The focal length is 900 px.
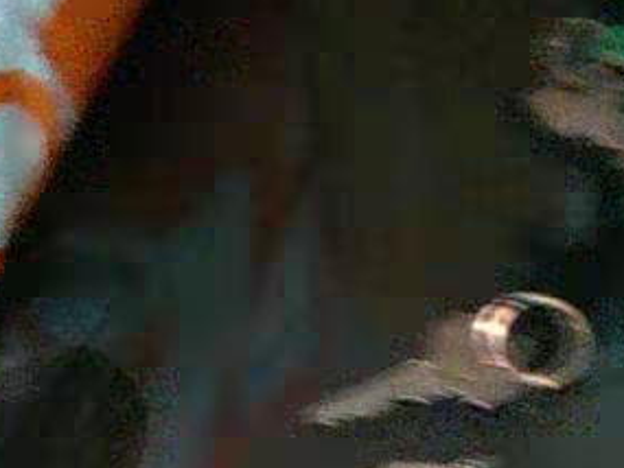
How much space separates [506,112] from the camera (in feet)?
0.921

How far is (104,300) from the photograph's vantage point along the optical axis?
0.269m

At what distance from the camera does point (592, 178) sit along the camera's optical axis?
264mm

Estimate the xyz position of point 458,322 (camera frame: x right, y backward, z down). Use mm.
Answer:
(40, -245, 25)

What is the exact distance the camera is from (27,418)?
3.14 inches

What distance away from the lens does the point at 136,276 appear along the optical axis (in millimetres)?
271

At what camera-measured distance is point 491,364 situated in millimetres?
236

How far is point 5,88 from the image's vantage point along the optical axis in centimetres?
24.5

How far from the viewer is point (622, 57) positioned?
28.5cm

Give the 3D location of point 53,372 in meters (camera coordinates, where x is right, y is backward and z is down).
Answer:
(-0.026, -0.089, 0.014)

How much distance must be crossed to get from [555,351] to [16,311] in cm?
15.9

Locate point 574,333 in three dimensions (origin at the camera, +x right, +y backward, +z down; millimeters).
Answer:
(71, -238, 27)

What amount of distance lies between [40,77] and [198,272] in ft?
0.230

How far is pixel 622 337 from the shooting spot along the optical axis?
0.776ft
